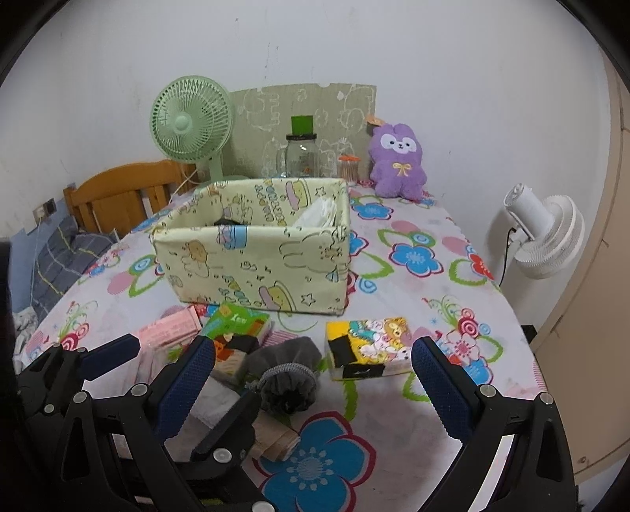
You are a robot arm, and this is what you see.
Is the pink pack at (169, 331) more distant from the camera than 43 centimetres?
no
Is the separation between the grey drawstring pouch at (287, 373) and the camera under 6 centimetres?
no
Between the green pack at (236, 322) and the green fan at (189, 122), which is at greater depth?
green fan
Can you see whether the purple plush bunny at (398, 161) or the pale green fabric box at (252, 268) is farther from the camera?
purple plush bunny
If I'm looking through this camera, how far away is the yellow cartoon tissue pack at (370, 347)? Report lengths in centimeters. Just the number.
19
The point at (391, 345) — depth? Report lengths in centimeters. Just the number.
19
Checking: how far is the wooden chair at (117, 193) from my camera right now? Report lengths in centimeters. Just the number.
73
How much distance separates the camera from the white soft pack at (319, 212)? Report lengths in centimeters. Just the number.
27
